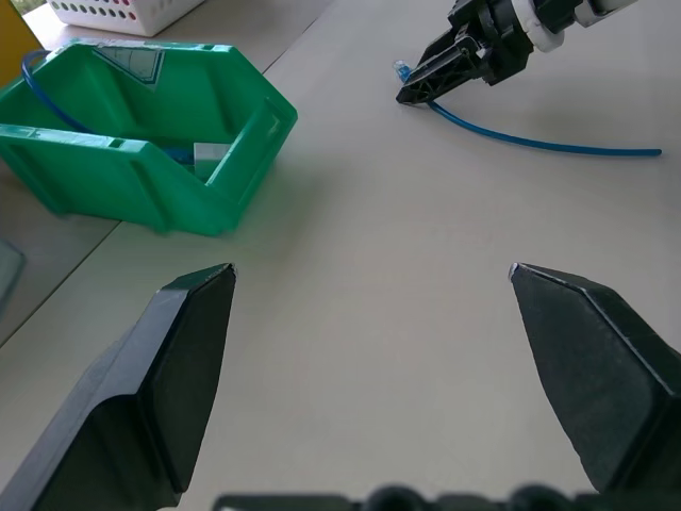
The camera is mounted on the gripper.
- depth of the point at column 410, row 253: 259mm
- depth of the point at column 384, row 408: 200mm
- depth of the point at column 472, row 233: 265mm
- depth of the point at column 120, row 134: 339mm
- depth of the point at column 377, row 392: 206mm
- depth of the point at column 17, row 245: 281mm
